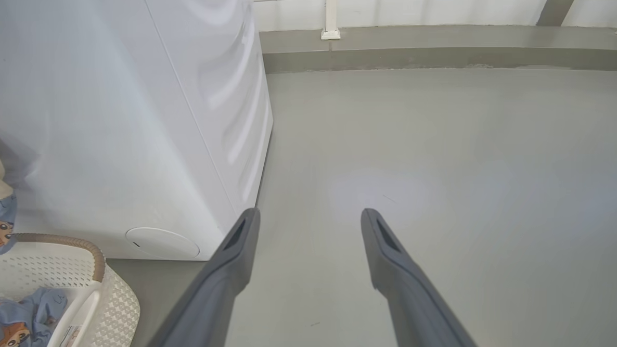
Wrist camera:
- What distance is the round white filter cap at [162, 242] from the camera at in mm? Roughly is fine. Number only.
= 371
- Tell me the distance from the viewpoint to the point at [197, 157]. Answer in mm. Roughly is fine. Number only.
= 269
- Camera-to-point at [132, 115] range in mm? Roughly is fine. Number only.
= 204
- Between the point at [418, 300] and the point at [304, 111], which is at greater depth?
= point at [304, 111]
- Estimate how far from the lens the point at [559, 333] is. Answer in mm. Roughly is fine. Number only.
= 345
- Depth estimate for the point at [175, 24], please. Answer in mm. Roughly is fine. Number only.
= 222
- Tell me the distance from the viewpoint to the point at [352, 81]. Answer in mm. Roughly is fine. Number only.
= 878
